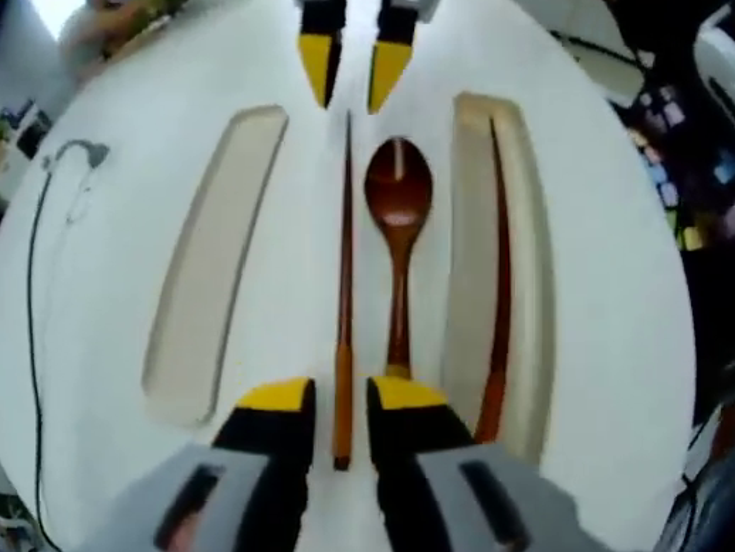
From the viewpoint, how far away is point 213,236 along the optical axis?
6.93 inches

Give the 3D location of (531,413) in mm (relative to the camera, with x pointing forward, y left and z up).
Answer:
(121, -82, -70)

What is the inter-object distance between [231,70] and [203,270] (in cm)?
26.4

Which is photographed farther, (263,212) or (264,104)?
(264,104)

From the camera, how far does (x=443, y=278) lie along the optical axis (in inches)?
5.99

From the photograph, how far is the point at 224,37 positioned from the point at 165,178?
1.056ft

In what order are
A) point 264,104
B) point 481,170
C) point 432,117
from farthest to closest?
point 264,104 → point 432,117 → point 481,170

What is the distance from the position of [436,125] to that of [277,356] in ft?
0.605

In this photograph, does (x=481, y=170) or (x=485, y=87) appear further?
(x=485, y=87)

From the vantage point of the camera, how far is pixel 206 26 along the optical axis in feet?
1.241

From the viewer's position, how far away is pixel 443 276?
15.3cm

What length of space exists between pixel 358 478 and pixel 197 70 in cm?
46.7

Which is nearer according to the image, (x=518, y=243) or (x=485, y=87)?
(x=518, y=243)

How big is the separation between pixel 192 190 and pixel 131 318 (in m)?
0.109

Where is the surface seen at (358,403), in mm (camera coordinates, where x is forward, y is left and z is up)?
(135, 4, -62)

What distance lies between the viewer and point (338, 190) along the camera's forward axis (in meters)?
0.178

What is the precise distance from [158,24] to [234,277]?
1048 mm

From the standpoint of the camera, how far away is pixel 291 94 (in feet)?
0.734

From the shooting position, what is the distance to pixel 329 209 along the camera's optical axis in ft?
0.571

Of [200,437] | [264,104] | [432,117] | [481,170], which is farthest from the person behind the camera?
[264,104]

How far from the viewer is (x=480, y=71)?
0.214 meters

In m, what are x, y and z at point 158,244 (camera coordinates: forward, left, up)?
(0.180, 0.155, 0.020)

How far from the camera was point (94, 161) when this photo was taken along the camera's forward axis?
226 millimetres
